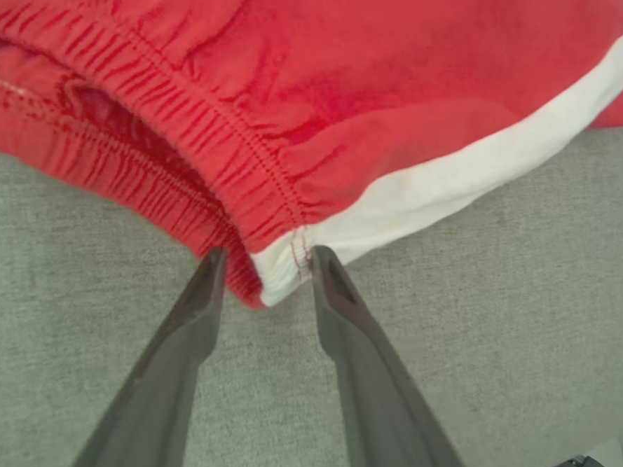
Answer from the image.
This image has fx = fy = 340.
Q: If I'm looking through this camera, how far away is the surface at 106,64? Reply in plain English.
A: From the viewpoint of this photo, the surface at 106,64 is 7.9 cm away.
Q: How much distance separates the camera from the surface at 137,157? Reply in plain English.
A: From where the picture was taken, the surface at 137,157 is about 9.1 cm away.
Q: Say whether the surface at 73,206 is located less than 20 cm from the camera that shot this. Answer yes or no.
A: Yes
Q: Under 20 cm from the camera, the surface at 193,266? Answer yes or no.
A: Yes
Q: If I'm looking through this camera, how far away is the surface at 536,37? Reply in plain English.
A: By my estimate, the surface at 536,37 is 13.2 cm from the camera.
Q: Can you tell me whether the surface at 43,26 or the surface at 574,329 is closer to the camera? Reply in plain English.
A: Of the surface at 43,26 and the surface at 574,329, the lower depth value goes to the surface at 43,26.
